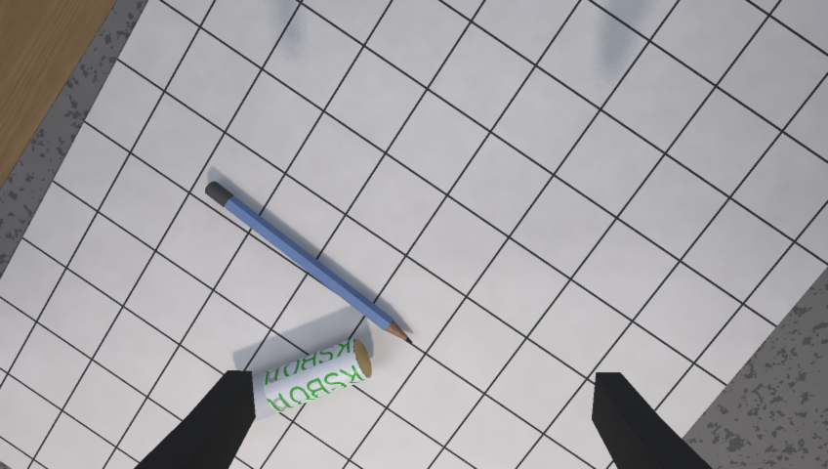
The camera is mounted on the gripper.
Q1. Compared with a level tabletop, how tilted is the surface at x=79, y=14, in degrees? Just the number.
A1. 0

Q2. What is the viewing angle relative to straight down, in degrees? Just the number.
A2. 9

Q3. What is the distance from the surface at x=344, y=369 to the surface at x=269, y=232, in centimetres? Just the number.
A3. 7.5

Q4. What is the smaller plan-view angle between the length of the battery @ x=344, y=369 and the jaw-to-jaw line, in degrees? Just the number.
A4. 23

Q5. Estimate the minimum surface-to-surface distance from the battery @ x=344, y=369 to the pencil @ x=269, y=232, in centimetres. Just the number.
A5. 1.1

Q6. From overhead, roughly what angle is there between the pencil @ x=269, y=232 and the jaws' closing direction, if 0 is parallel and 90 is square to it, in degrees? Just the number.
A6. 38

